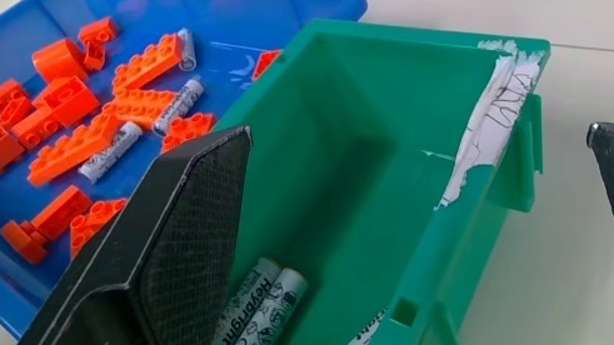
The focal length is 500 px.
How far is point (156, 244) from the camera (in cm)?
6.1
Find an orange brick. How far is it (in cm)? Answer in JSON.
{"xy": [160, 55], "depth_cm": 38.8}
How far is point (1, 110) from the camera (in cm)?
42.3
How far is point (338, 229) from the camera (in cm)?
23.6
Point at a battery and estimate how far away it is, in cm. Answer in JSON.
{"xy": [255, 343], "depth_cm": 19.8}
